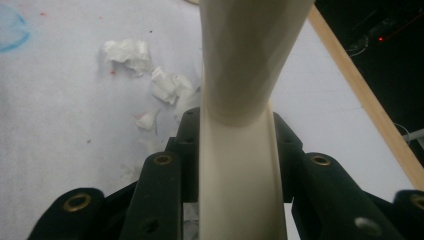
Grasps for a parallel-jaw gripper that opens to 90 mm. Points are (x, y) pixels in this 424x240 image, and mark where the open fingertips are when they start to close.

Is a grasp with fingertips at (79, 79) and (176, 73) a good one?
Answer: No

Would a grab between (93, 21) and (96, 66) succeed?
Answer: No

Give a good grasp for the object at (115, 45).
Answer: [[125, 35], [130, 79]]

